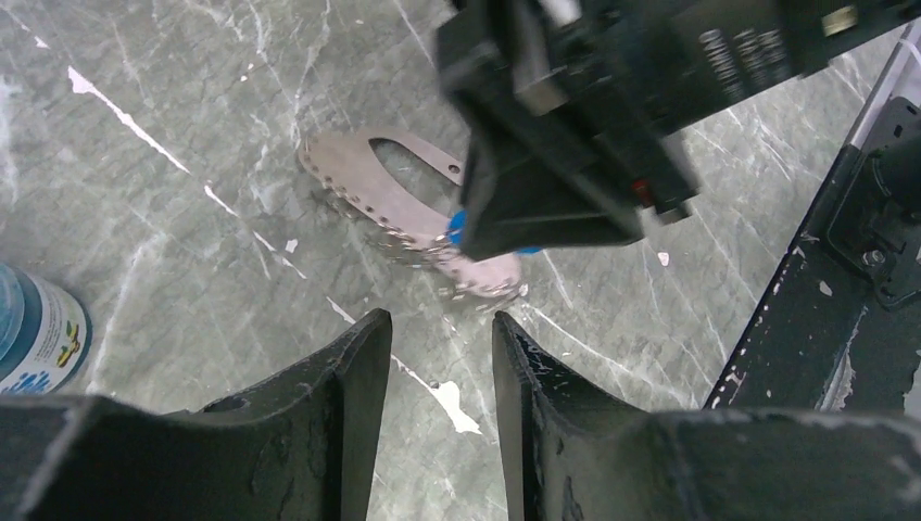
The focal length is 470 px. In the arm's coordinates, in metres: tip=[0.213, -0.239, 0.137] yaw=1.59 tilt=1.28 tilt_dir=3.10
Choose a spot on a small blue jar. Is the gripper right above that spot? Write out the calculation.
Small blue jar: at (46, 333)
Spot straight below the gripper: (404, 376)
Offset right in the picture: about -0.160 m
Offset up in the picture: about 0.005 m
Picture right, in the arm's axes = (cos(yaw), sin(yaw)) = (cos(1.59), sin(1.59)) = (-0.019, 1.000)
Picture up, in the arm's axes = (-sin(yaw), cos(yaw)) = (-1.000, -0.019)
Move = offset right * picture right + offset up * picture up = -0.160 * (-0.019, 1.000) + 0.005 * (-1.000, -0.019) = (-0.002, -0.160) m
Goal = tip + move = (0.213, -0.239) + (-0.002, -0.160) = (0.211, -0.399) m
Distance to move = sqrt((-0.002)^2 + (-0.160)^2) = 0.160 m
Lined up (within 0.02 m)? 0.160 >= 0.02, so no
